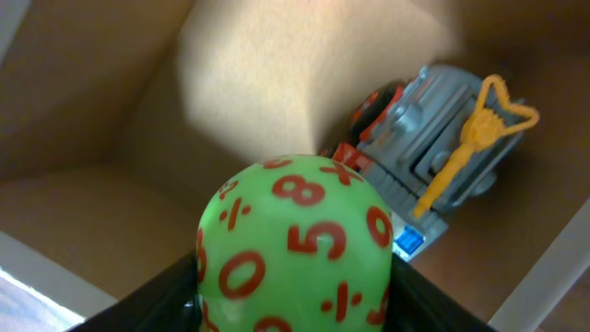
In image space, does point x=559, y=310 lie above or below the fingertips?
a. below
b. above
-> a
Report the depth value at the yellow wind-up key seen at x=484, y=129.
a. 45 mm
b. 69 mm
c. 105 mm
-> c
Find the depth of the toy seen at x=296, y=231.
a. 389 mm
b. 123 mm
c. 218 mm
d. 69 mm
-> d
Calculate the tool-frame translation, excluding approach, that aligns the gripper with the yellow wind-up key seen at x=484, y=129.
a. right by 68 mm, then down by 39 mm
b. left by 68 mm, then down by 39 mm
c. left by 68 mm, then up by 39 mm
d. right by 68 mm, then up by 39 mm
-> d
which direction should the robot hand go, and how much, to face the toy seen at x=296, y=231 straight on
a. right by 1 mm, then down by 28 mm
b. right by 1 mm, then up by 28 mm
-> b
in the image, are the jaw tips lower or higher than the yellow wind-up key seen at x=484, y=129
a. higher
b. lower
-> b
